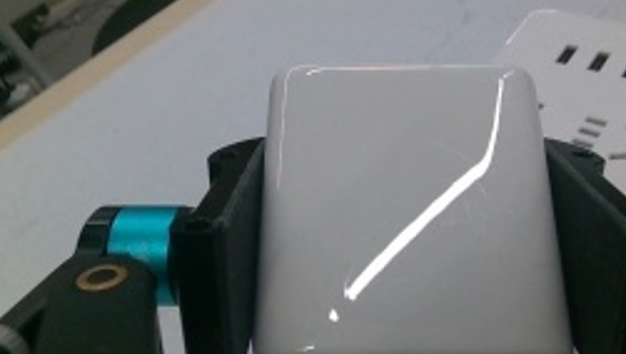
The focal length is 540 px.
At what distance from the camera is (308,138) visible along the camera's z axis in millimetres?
95

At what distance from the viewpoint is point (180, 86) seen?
362 mm

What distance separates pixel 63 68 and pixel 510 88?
6.921 ft

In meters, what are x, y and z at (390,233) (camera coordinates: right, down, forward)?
(0.013, 0.009, 0.089)

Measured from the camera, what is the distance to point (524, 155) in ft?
0.299

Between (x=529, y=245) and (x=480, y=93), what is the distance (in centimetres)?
2.9

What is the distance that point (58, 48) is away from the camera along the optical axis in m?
2.098

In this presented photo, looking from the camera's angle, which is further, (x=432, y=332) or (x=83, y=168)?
(x=83, y=168)

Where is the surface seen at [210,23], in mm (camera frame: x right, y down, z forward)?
(-75, -114, 406)

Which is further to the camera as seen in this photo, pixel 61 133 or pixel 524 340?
pixel 61 133

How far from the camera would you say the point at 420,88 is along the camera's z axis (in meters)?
0.097

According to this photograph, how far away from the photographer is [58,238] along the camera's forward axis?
0.984 feet

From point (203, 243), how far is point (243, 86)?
0.280m

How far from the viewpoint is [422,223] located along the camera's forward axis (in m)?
0.089

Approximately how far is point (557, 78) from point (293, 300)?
0.596 feet

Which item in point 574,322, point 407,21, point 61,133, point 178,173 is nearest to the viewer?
point 574,322

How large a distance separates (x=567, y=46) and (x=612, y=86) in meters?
0.032

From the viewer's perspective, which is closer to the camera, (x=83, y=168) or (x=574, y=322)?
(x=574, y=322)

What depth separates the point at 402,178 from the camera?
9.2 centimetres

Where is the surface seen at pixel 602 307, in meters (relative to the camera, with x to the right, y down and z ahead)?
(0.039, 0.018, 0.071)

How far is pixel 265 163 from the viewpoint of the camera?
0.096m

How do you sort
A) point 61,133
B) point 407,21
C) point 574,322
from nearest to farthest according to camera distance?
point 574,322 < point 407,21 < point 61,133
